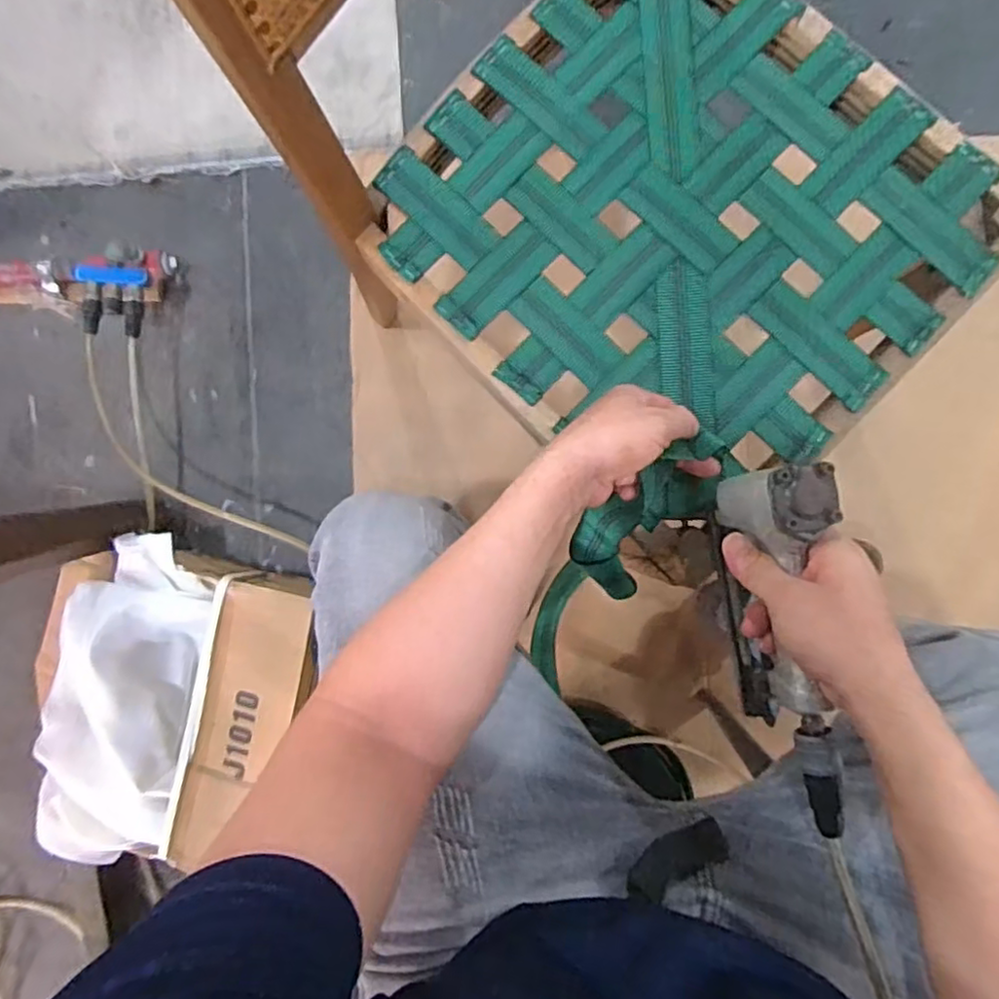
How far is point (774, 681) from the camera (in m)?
0.43
